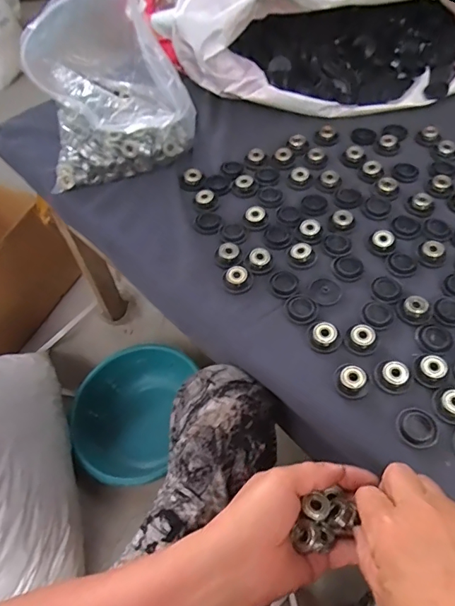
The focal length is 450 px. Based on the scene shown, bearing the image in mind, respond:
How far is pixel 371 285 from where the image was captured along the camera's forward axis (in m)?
0.469

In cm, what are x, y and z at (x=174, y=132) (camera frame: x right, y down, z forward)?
(-6.6, -21.5, 56.4)

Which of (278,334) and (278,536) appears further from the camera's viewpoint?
(278,334)

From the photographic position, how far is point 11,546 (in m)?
0.606

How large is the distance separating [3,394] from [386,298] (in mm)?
567

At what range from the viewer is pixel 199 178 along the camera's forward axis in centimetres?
58.1

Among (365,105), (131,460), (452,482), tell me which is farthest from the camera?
(131,460)

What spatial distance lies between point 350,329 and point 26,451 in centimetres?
51.1

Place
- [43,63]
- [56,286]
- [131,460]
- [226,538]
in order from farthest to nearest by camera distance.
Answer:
1. [56,286]
2. [131,460]
3. [43,63]
4. [226,538]

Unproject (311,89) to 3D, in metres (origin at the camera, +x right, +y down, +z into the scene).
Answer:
(0.119, -0.303, 0.632)

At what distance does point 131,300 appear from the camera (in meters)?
1.051

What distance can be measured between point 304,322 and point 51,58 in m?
0.490

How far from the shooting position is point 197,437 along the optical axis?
1.495ft

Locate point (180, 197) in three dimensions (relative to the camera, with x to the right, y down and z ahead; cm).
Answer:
(-5.9, -13.3, 56.3)

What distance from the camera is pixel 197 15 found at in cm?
55.7

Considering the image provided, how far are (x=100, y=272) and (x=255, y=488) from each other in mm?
721

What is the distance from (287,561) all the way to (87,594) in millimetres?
133

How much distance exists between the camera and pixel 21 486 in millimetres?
638

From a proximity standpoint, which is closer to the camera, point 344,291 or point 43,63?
point 344,291

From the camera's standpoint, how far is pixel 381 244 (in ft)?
1.626

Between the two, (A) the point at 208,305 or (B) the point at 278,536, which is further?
(A) the point at 208,305

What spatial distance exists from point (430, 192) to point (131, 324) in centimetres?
72.2

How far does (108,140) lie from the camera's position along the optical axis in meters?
0.570
